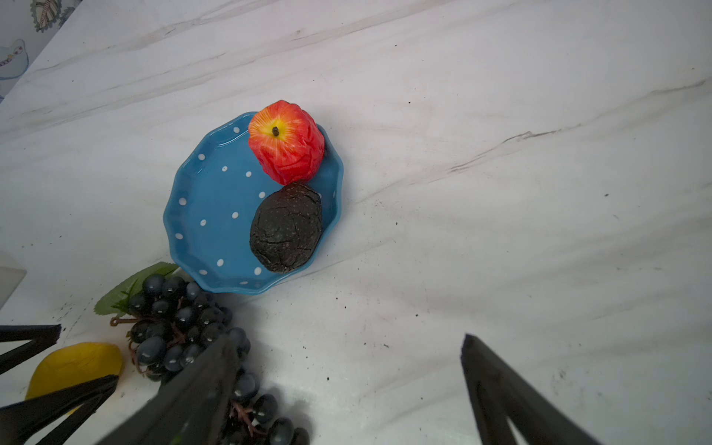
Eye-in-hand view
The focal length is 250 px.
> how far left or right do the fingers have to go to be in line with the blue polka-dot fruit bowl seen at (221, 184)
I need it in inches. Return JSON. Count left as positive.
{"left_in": 5.8}
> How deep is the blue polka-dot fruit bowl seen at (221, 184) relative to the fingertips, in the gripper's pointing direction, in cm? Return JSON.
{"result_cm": 20.7}
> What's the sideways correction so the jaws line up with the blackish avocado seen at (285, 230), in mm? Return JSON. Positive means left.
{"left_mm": 51}
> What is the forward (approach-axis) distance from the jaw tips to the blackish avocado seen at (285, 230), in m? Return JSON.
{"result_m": 0.108}
